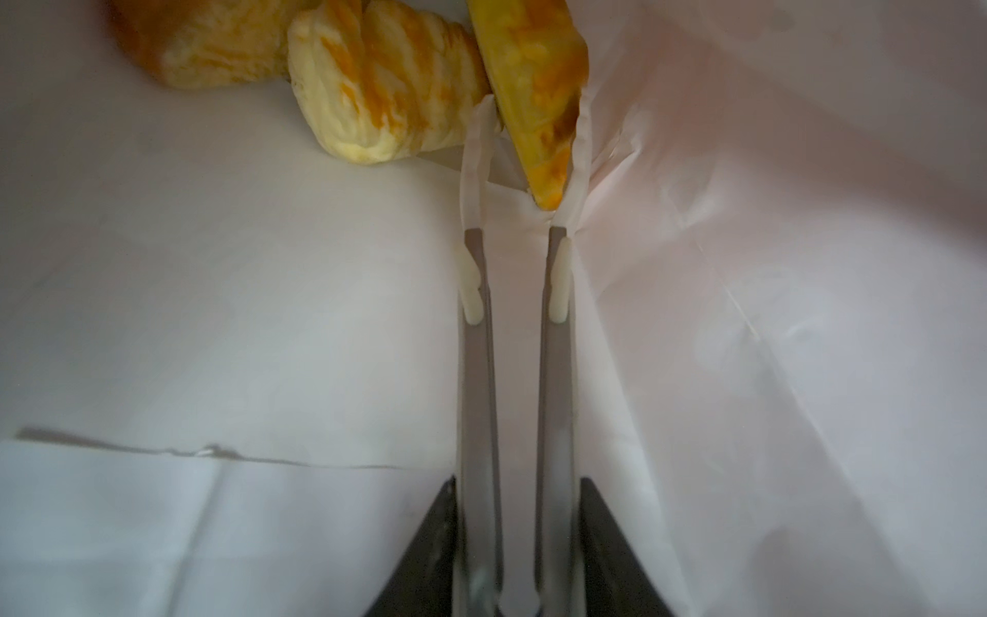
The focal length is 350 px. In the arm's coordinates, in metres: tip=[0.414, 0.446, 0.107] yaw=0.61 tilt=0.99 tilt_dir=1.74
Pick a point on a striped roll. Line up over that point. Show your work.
Striped roll: at (385, 80)
Spot straight below the gripper: (513, 496)
Gap right in the picture ≈ -0.047 m
Gap up in the picture ≈ 0.144 m
Picture right, in the arm's axes = (cos(yaw), sin(yaw)) = (cos(0.61), sin(0.61)) = (0.820, 0.573)
Picture up, in the arm's axes = (-sin(yaw), cos(yaw)) = (-0.573, 0.820)
Move = gap right × picture right + gap up × picture up = -0.047 × (0.820, 0.573) + 0.144 × (-0.573, 0.820) = (-0.121, 0.091) m
Goal = tip + move = (0.414, 0.446) + (-0.121, 0.091) = (0.293, 0.537) m
Distance to move = √((-0.121)² + 0.091²) = 0.151 m
Lined up already (within 0.02 m)? 0.151 ≥ 0.02, so no
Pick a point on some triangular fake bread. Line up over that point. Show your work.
Triangular fake bread: at (534, 80)
Spot straight below the gripper: (513, 496)
Gap right in the picture ≈ 0.005 m
Gap up in the picture ≈ 0.144 m
Picture right, in the arm's axes = (cos(yaw), sin(yaw)) = (cos(0.61), sin(0.61)) = (0.820, 0.573)
Picture up, in the arm's axes = (-sin(yaw), cos(yaw)) = (-0.573, 0.820)
Move = gap right × picture right + gap up × picture up = 0.005 × (0.820, 0.573) + 0.144 × (-0.573, 0.820) = (-0.078, 0.121) m
Goal = tip + move = (0.414, 0.446) + (-0.078, 0.121) = (0.336, 0.567) m
Distance to move = √((-0.078)² + 0.121²) = 0.144 m
Lined up already (within 0.02 m)? 0.144 ≥ 0.02, so no
